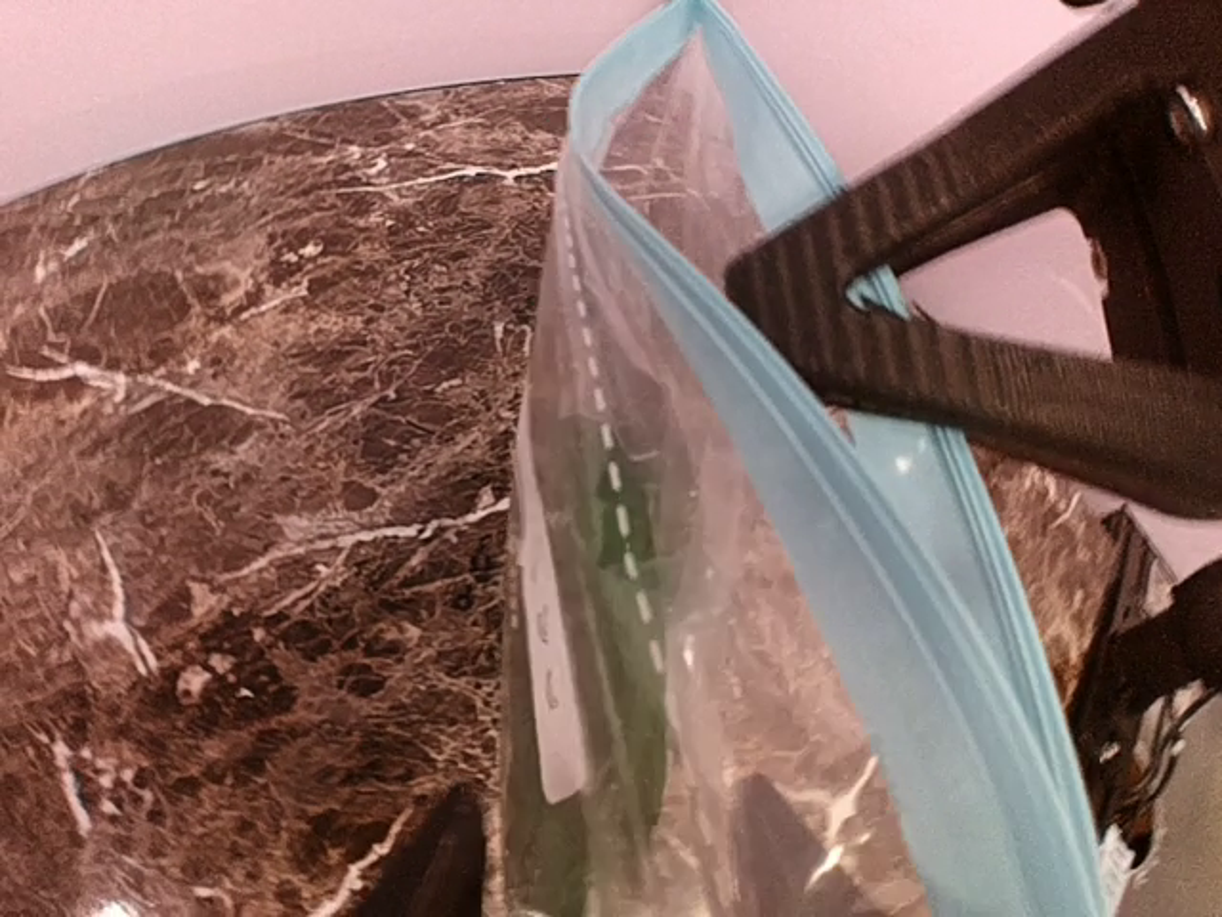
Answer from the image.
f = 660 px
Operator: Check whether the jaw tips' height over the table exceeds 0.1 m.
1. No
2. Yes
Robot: 2. Yes
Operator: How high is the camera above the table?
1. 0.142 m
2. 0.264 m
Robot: 2. 0.264 m
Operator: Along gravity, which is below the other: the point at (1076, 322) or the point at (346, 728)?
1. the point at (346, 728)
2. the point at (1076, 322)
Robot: 1. the point at (346, 728)
